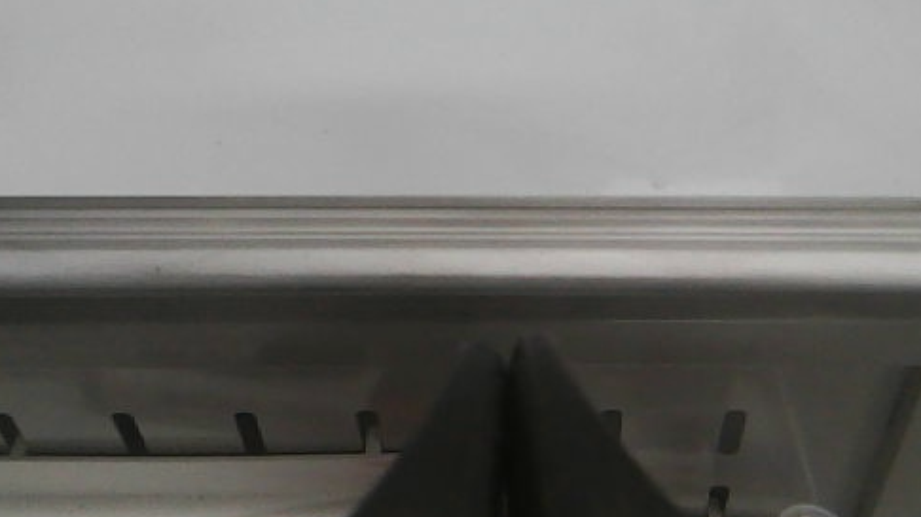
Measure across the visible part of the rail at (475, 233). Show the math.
Physical span: about 1.6 cm
Edge pixels: (475, 207), (475, 283)
Span in the image = 283 - 207 = 76 px
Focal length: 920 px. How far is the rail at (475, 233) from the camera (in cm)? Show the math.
Distance = focal length * physical span / span in the image = 920 * 1.6 / 76 = 19.4 cm
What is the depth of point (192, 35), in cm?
20.3
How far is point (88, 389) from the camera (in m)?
0.306
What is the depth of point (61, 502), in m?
0.320
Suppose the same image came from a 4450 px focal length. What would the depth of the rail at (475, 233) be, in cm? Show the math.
Distance = focal length * physical span / span in the image = 4450 * 1.6 / 76 = 93.7 cm
